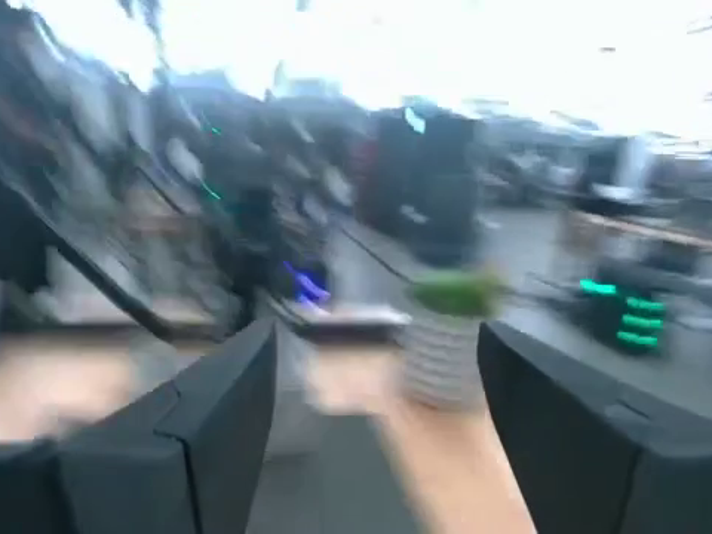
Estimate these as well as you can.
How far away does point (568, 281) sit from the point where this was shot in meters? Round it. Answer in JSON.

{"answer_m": 3.9}

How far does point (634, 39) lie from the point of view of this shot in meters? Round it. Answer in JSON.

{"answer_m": 3.3}

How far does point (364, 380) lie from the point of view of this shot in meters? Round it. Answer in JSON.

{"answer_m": 0.6}

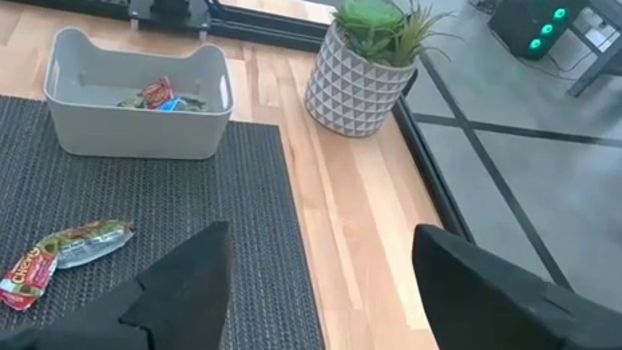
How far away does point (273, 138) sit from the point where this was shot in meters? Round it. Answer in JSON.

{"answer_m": 0.6}

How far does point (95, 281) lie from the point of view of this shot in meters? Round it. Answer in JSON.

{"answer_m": 0.4}

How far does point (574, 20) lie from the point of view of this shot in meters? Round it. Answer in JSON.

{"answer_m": 3.6}

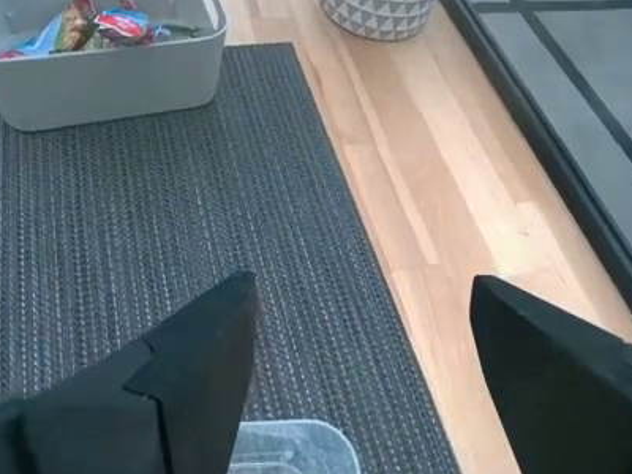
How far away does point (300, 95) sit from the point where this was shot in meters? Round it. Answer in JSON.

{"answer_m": 0.5}

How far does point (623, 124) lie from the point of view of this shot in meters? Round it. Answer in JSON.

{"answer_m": 1.9}

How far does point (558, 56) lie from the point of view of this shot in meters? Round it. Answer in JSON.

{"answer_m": 2.0}

